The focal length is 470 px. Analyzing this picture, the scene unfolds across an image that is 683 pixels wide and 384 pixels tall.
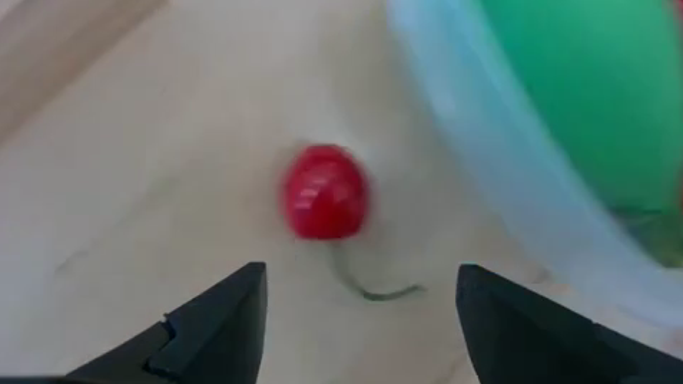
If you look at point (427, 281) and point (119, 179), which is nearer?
point (119, 179)

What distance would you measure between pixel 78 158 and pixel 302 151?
0.223 ft

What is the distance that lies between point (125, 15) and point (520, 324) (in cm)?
13.4

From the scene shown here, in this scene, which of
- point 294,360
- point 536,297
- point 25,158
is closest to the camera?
point 536,297

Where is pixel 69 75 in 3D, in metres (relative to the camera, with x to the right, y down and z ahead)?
(-0.080, -0.034, 0.133)

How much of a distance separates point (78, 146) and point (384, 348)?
120 mm

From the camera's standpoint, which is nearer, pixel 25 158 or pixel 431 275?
pixel 25 158

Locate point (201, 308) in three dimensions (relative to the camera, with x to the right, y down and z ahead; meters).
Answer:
(-0.024, 0.020, 0.078)

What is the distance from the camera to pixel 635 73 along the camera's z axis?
0.125 meters

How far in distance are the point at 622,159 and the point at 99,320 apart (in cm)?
15.7

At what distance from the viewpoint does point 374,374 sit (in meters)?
0.163

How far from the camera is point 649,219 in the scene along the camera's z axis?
0.142 metres

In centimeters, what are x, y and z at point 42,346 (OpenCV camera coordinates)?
(-8.9, 4.6, 13.2)

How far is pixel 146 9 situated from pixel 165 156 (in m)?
0.045

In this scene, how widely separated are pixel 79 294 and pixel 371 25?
126 mm

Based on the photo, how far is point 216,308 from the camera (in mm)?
78

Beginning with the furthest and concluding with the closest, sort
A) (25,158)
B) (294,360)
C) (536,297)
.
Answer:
1. (294,360)
2. (25,158)
3. (536,297)

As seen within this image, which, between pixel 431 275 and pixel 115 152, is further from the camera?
pixel 431 275

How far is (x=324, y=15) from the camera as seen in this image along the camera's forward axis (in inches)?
5.97

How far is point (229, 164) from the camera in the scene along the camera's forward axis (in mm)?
147

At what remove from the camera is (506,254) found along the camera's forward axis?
175mm

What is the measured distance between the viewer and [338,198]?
13.4 cm

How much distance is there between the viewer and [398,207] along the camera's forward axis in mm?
162
